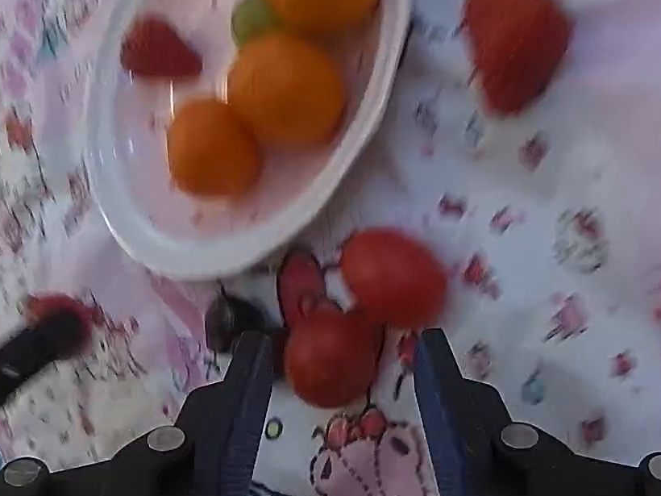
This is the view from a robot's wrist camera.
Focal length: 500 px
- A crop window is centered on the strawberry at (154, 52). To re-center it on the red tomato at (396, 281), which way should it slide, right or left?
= right
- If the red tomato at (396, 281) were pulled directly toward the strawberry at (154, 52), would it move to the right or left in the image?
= left
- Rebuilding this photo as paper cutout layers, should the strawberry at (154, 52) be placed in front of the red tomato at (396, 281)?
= no
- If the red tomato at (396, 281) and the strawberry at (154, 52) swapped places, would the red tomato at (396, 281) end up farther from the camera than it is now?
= yes
